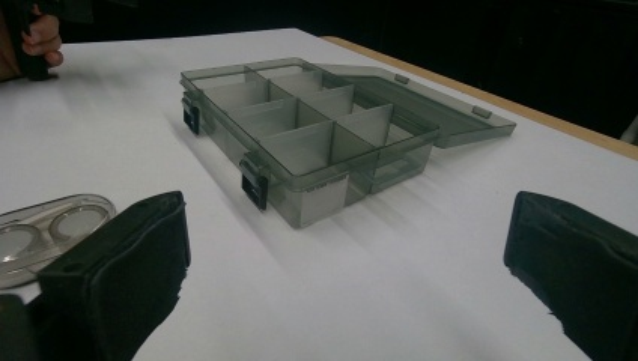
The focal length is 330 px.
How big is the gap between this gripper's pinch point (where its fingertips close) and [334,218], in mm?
105

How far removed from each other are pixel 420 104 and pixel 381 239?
230 mm

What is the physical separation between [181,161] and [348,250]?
15.1 centimetres

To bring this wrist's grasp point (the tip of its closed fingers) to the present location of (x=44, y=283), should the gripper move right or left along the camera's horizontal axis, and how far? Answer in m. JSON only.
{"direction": "left", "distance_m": 0.053}

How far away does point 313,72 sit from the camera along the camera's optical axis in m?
0.324

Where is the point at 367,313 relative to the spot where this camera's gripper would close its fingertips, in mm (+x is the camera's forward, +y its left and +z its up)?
(48, -15, -59)

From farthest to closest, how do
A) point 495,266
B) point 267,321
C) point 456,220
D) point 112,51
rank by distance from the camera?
point 112,51 → point 456,220 → point 495,266 → point 267,321

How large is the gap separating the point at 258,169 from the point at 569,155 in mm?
304

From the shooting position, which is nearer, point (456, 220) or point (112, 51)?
point (456, 220)

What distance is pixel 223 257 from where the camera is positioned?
18.2 cm

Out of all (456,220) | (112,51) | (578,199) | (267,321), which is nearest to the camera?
(267,321)

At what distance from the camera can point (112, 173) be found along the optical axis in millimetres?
236

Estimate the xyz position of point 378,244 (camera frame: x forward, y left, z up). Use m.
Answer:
(0.199, -0.036, -0.039)

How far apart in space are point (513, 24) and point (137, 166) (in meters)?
1.386

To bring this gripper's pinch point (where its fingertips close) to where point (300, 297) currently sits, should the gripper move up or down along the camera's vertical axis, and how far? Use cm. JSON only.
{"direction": "down", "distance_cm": 5.3}

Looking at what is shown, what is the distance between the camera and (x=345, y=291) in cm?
17.0

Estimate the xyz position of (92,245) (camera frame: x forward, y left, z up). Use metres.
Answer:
(0.060, 0.042, -0.012)

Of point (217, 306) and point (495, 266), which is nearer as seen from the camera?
point (217, 306)

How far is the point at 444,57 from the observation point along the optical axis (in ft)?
4.530

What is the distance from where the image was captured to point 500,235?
0.215 meters

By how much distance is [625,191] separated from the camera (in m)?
0.265

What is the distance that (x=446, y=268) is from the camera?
0.618 feet

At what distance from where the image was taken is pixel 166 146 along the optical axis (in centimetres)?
27.2

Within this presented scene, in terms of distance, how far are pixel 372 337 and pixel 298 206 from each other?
0.078m

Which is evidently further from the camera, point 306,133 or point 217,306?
point 306,133

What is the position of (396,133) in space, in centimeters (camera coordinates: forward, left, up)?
(28.0, -6.7, 4.0)

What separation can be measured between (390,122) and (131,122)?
0.235 metres
